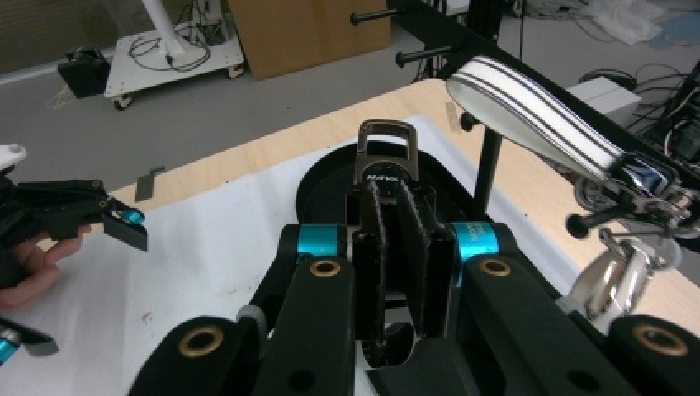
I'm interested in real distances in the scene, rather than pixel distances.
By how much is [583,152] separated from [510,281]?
8.8 centimetres

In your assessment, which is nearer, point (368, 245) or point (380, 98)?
point (368, 245)

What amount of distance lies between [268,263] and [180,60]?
1.861m

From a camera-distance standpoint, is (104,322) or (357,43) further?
(357,43)

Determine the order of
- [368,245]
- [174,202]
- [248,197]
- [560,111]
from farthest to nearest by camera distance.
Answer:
[174,202]
[248,197]
[560,111]
[368,245]

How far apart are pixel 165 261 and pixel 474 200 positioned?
299 millimetres

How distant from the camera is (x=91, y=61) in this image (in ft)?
5.865

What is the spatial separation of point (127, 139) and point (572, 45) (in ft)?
7.041

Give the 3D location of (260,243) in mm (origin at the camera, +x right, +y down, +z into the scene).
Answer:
(-90, 46, 360)

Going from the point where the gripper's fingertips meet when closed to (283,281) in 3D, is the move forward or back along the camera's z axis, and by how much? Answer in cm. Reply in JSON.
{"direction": "back", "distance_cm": 3.4}

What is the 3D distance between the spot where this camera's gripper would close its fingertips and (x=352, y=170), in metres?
0.298

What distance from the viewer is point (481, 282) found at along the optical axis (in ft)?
0.216

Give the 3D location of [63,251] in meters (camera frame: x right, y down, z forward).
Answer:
(-0.243, 0.046, 0.302)

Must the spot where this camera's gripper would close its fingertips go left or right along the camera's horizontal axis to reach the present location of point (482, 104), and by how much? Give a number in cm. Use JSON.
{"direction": "right", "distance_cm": 4.7}

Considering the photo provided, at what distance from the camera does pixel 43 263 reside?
11.78 inches

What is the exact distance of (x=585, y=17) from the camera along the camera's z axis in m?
1.906

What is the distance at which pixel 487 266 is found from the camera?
0.071m

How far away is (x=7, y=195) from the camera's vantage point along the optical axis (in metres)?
0.267

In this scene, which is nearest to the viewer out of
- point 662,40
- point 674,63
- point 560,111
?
point 560,111

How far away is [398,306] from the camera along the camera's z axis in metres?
0.095

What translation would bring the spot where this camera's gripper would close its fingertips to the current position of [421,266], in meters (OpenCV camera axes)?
(0.007, 0.009, -0.032)

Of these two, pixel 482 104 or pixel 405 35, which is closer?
pixel 482 104

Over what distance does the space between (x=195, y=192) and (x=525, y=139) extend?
1.314 feet

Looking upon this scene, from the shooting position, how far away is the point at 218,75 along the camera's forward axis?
1.869 metres

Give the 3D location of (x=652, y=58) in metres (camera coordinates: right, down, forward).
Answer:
(1.367, -0.627, 1.608)

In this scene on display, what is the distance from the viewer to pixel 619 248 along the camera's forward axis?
0.141m

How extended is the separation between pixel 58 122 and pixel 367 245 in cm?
221.4
